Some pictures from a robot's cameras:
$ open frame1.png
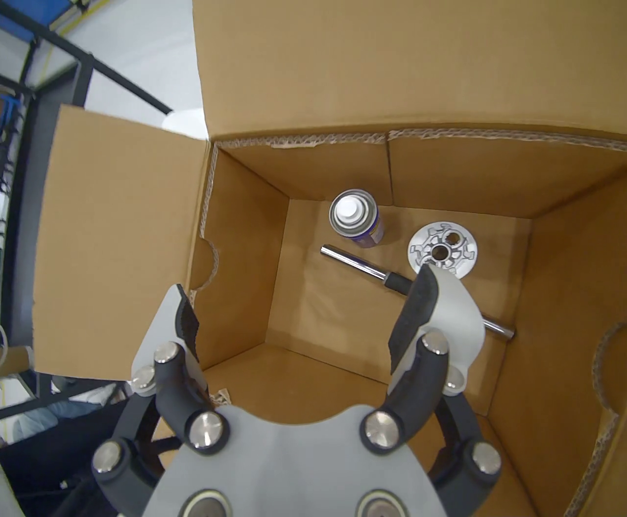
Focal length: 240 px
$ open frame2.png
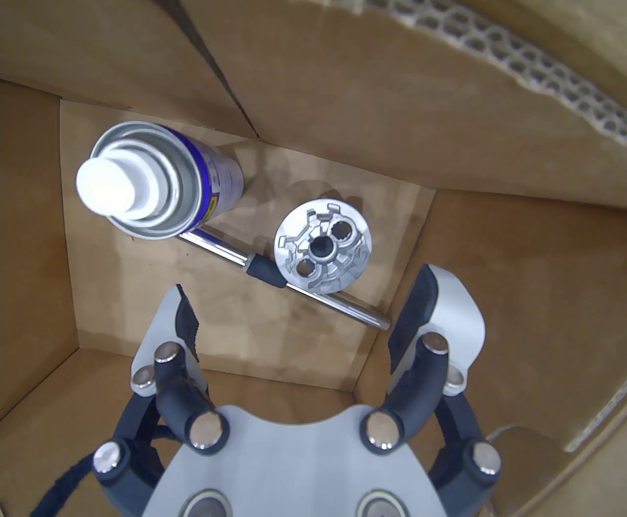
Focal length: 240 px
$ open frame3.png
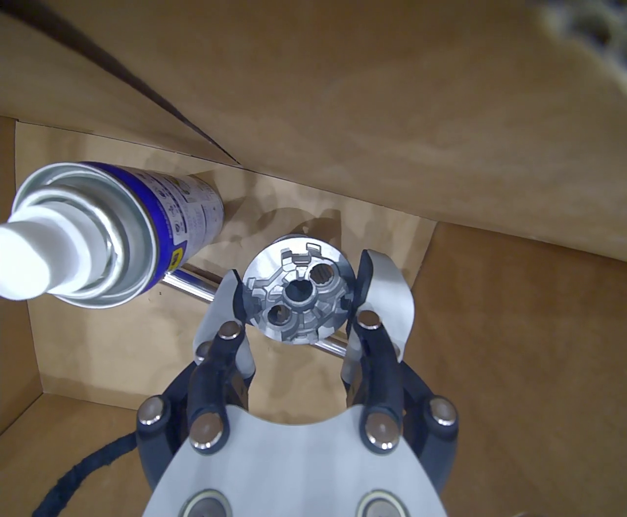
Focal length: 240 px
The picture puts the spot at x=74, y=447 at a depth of 16.0 centimeters.
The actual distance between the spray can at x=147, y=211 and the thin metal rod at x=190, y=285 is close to 9.8 centimeters.
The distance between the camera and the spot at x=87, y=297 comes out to 6.7 centimeters.
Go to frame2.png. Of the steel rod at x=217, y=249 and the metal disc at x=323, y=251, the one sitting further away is the steel rod.
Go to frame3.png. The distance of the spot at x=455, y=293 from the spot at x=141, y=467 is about 24.7 centimeters.
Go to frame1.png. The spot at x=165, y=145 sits 19.2 centimeters from the camera.
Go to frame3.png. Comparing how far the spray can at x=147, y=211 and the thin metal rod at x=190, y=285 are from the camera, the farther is the thin metal rod.
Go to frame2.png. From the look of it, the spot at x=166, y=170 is 8.2 centimeters from the camera.
